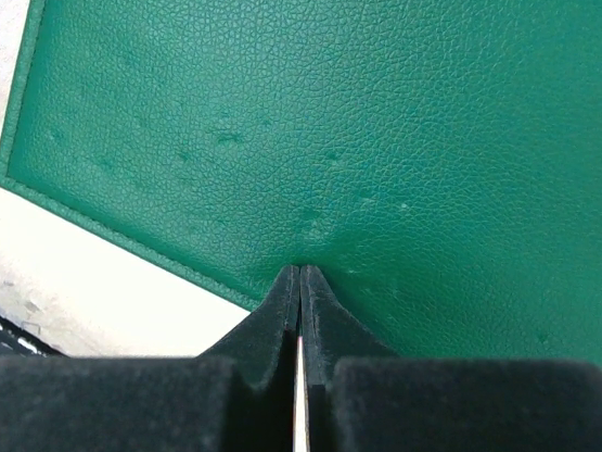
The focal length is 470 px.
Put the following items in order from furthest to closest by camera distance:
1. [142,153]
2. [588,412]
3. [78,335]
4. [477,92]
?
[78,335] → [142,153] → [477,92] → [588,412]

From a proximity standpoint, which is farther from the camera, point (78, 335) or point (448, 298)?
point (78, 335)

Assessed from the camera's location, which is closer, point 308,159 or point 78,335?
point 308,159

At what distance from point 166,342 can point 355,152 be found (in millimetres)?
185

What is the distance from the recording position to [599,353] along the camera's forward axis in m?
0.138

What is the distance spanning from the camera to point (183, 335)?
0.268 metres

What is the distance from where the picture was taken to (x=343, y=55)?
5.23 inches

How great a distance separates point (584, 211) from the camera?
130mm

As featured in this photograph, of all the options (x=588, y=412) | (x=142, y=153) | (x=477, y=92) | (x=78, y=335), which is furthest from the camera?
(x=78, y=335)

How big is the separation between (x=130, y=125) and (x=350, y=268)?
3.28 inches

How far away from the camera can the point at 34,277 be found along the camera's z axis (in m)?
0.280

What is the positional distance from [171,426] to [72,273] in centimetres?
27.3

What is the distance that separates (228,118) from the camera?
14.3 centimetres

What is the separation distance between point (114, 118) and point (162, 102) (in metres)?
0.018

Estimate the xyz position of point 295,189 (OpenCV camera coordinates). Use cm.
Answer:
(-0.2, -1.1, 14.5)

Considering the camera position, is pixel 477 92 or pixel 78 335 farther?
pixel 78 335

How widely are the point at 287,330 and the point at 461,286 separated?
71mm

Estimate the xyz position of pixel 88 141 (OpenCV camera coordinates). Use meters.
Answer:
(-0.070, -0.028, 0.155)

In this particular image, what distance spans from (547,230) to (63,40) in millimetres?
158

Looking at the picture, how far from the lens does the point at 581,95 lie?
0.124 meters

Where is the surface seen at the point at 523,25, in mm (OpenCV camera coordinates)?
(59, -53, 123)

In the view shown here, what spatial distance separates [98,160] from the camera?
15.5 centimetres

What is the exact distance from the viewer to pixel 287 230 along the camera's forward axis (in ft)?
0.486
